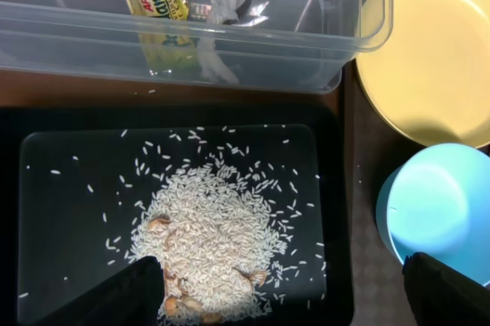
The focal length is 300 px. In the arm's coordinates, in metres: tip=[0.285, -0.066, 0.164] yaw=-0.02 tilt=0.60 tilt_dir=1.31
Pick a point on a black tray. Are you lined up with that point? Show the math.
Black tray: at (44, 150)
Going straight down, the gripper lands at: (246, 227)
Error right in the image: about -0.167 m
Error up in the image: about 0.062 m
Image right, in the arm's axes = (cos(yaw), sin(yaw)) = (cos(-0.02), sin(-0.02)) = (1.000, -0.020)
Image up, in the arm's axes = (-sin(yaw), cos(yaw)) = (0.020, 1.000)
Move = error right * image right + error up * image up = -0.167 * (1.000, -0.020) + 0.062 * (0.020, 1.000) = (-0.166, 0.065) m
New position = tip + move = (0.285, -0.066) + (-0.166, 0.065) = (0.119, -0.001) m
Distance to move = sqrt((-0.166)^2 + 0.065^2) = 0.178 m
Lined up (within 0.02 m)? 0.178 >= 0.02, so no
